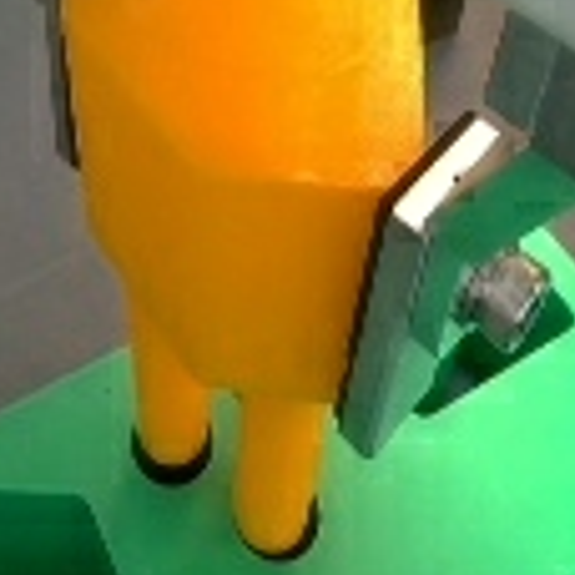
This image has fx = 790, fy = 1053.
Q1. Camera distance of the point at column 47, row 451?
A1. Around 0.20 meters

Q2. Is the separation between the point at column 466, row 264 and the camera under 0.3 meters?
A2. Yes

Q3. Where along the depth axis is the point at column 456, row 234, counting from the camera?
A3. Around 0.11 meters

